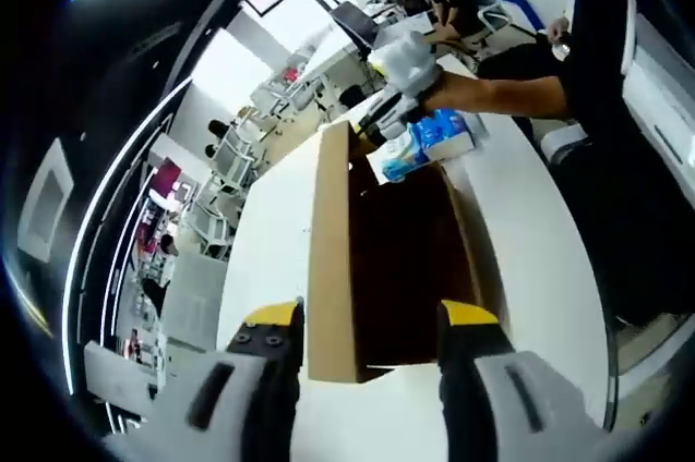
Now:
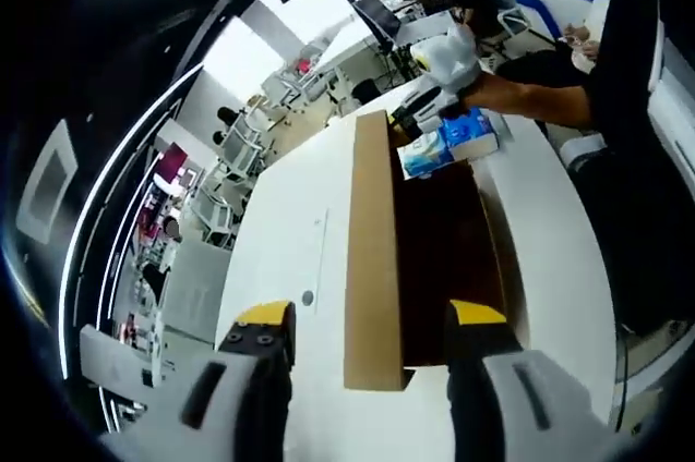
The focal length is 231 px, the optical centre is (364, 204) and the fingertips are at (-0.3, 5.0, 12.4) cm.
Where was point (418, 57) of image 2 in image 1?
[375, 65]
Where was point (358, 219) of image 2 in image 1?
[318, 225]
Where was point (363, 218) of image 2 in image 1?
[322, 224]
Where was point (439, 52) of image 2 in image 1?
[393, 60]
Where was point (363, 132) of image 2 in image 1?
[327, 143]
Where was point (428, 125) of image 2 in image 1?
[391, 132]
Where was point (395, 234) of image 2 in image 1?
[347, 237]
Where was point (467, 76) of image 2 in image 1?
[424, 80]
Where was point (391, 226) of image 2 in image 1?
[344, 229]
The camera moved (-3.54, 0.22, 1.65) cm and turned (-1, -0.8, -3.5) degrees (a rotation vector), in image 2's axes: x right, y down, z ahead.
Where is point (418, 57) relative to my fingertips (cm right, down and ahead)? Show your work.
In image 1: (375, 65)
Lens distortion: too large to triangulate
Depth ≈ 23.1 cm
Right of the camera ≈ 6.5 cm
Down from the camera ≈ -17.7 cm
Offset = (right, down, depth) − fingertips = (6.5, -17.7, 23.1) − (-0.3, 5.0, 12.4) = (6.8, -22.7, 10.7) cm
Would the fingertips close on that exact spot? no
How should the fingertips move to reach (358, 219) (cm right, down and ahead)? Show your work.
In image 1: (318, 225)
Lens distortion: small
With the camera's turn undone = (318, 225) rotated by (1, 0.8, 3.5) degrees = (320, 218)
Disparity in x = 320 − 358 = -38 px
Pixels from centre = 320 − 364 = -44 px
Depth = (focal length × move right − pixels from centre × move ahead) ÷ disparity = (231 × (-3.54) − (-44) × 1.65) ÷ (-38) = (-817.74 − (-72.6)) ÷ (-38) = -745.14 ÷ (-38) = 19.6 cm
Right of the camera = (x − centre x) × depth ÷ focal length = (358 − 364) × 19.6 ÷ 231 = -0.5 cm
Down from the camera = (y − centre y) × depth ÷ focal length = (219 − 204) × 19.6 ÷ 231 = 1.3 cm
Offset = (right, down, depth) − fingertips = (-0.5, 1.3, 19.6) − (-0.3, 5.0, 12.4) = (-0.2, -3.7, 7.2) cm
Would the fingertips close on that exact spot? no
